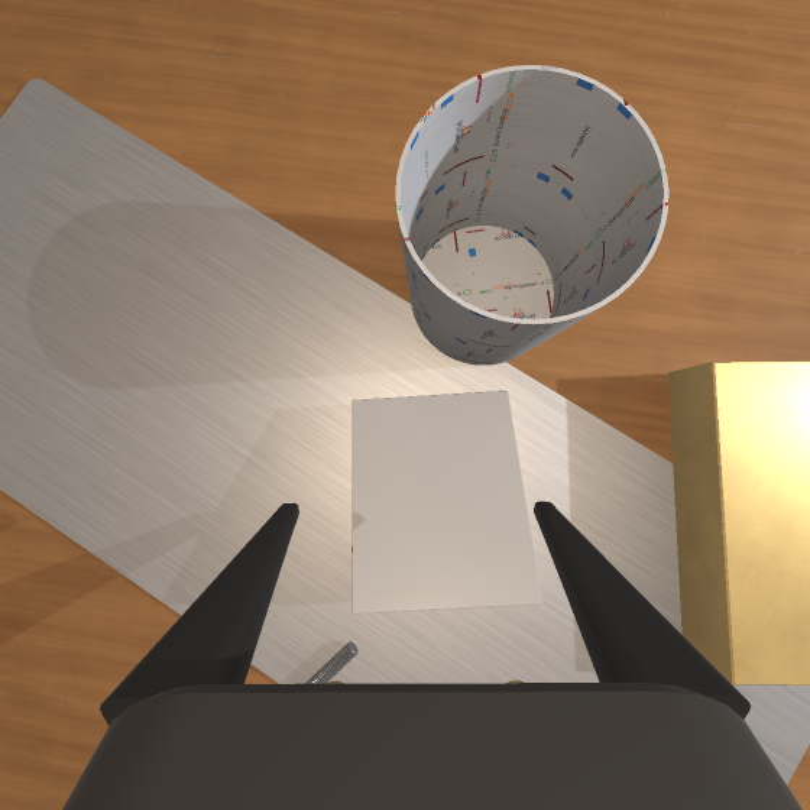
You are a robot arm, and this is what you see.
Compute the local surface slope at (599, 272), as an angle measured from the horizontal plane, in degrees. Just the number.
88
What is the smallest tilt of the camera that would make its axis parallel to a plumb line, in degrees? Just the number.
5
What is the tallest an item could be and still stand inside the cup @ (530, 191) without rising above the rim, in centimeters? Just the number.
10.1
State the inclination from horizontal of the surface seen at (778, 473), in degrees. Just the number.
0
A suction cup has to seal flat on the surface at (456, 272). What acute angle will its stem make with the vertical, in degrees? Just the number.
0
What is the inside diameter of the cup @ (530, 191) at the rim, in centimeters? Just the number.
9.2
